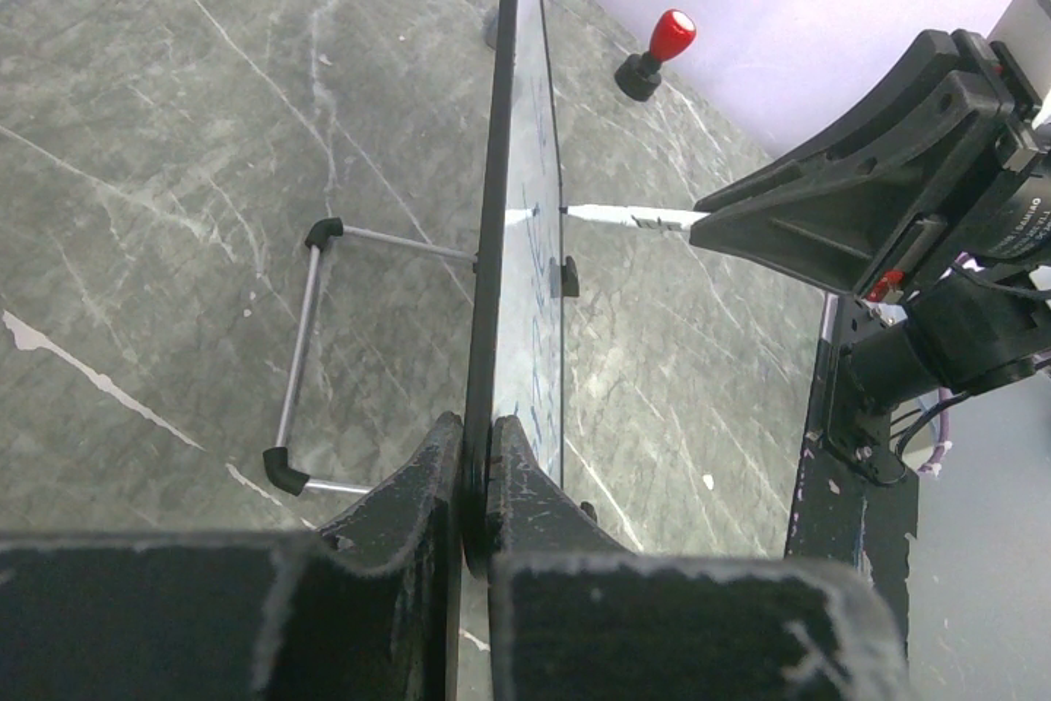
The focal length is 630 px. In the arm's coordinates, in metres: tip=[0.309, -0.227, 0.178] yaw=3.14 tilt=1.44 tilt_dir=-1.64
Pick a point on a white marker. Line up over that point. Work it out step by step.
White marker: at (641, 218)
Where the gripper would land: (322, 568)
Offset right in the picture ≈ 0.104 m
Offset up in the picture ≈ 0.154 m
Picture right, in the arm's axes = (cos(yaw), sin(yaw)) = (cos(3.14), sin(3.14)) = (-1.000, 0.002)
Picture up, in the arm's axes = (-sin(yaw), cos(yaw)) = (-0.002, -1.000)
Move = offset right × picture right + offset up × picture up = 0.104 × (-1.000, 0.002) + 0.154 × (-0.002, -1.000) = (-0.104, -0.154) m
Goal = tip + move = (0.309, -0.227) + (-0.104, -0.154) = (0.205, -0.381) m
Distance to move = √((-0.104)² + (-0.154)²) = 0.186 m
Already lined up (within 0.02 m)? 0.186 ≥ 0.02, so no
